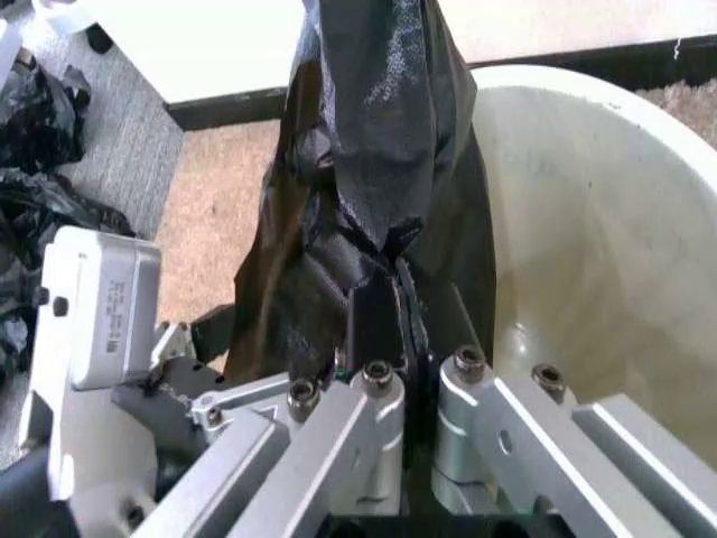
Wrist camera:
Estimate the distance from the camera to pixel x=596, y=212. Measure in millimeters.
about 238 mm
What's the 3D distance pixel x=192, y=74 to pixel x=596, y=212 (millimeters)?
about 627 mm
Is pixel x=408, y=206 nearer the camera than pixel x=147, y=219, or is it the reverse?
pixel x=408, y=206
Tell which is farther away: pixel x=584, y=176 or pixel x=192, y=79.
pixel x=192, y=79
distance pixel x=192, y=79 and pixel x=584, y=176
Measure in millimeters.
about 623 mm
Checking: how far is pixel x=280, y=76 from my camera right now (millimeters)?
about 581 mm
What's the camera's distance to pixel x=192, y=74 (millimeters)?
about 624 mm
Tell me the distance between pixel x=280, y=76 and pixel x=408, y=206. Measure in millimeters.
about 522 mm
